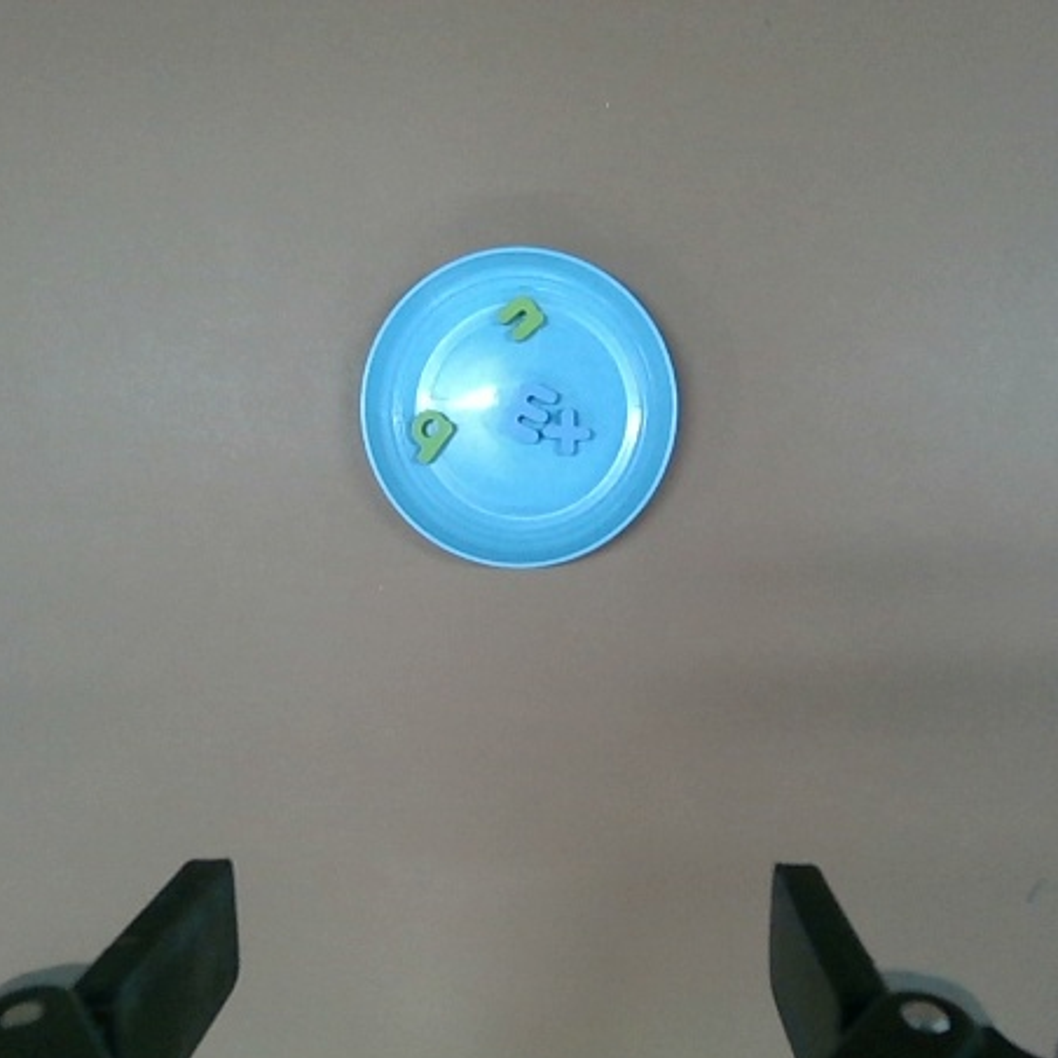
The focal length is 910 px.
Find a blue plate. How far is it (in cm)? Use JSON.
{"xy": [518, 396], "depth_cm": 58.6}
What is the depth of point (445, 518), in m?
0.589
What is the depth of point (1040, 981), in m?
0.633
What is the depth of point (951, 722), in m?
0.612
